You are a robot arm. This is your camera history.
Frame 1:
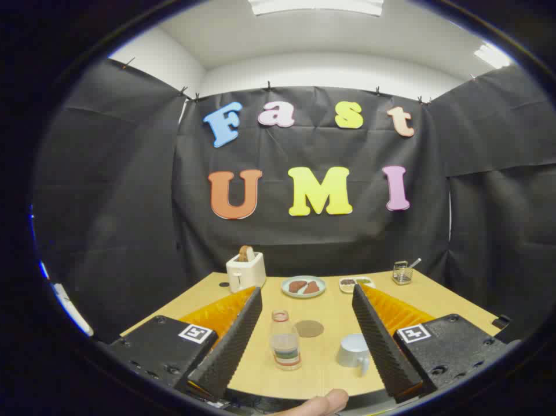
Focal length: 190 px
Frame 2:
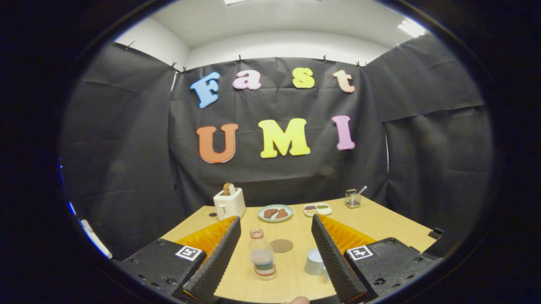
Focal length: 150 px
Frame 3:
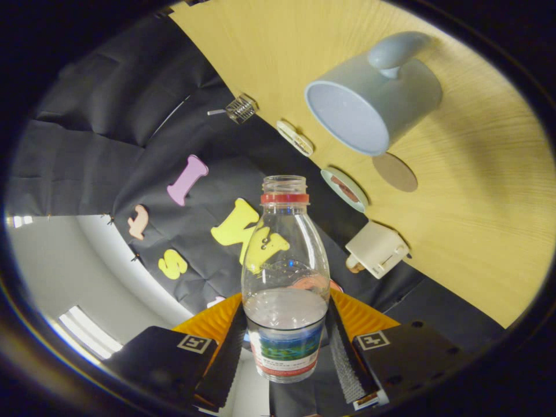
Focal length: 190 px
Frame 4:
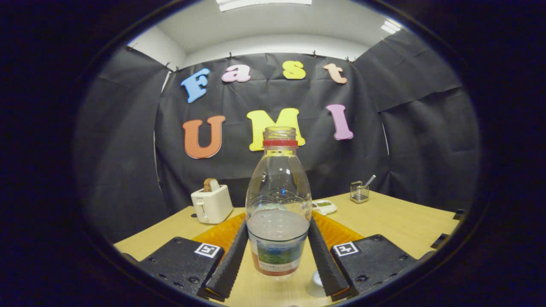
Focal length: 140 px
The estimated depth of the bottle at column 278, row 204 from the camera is 9.8 cm.
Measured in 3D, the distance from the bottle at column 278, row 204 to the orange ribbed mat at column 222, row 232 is 5.7 cm.
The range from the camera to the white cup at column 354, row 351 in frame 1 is 23.3 cm.
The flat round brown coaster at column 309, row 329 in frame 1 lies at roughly 43.8 cm from the camera.
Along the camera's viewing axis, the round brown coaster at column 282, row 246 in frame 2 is 43.4 cm out.
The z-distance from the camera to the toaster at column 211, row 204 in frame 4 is 48.5 cm.
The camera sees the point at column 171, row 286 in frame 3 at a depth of 106.7 cm.
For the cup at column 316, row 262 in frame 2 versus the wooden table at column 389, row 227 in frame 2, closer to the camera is the cup.
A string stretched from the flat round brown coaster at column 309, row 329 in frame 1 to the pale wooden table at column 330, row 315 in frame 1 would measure 10.6 cm.
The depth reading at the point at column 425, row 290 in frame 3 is 65.6 cm.
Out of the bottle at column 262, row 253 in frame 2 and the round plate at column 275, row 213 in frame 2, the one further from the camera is the round plate.
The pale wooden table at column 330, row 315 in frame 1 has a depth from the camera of 50.5 cm.
